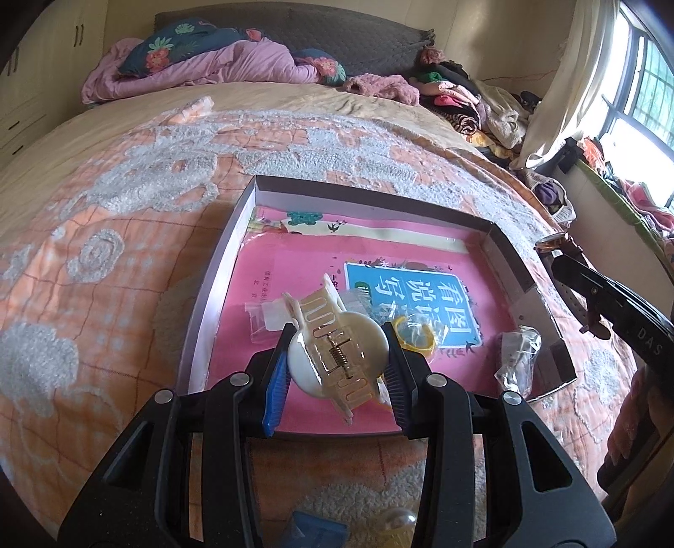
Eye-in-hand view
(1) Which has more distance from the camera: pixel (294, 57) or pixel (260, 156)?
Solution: pixel (294, 57)
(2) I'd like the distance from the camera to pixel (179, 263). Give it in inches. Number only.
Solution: 7.6
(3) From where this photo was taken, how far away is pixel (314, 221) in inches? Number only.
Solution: 10.5
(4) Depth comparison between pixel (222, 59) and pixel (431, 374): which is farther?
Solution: pixel (222, 59)
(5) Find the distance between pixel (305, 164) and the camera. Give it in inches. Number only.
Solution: 14.4
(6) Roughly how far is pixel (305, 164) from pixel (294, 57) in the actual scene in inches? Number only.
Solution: 47.4
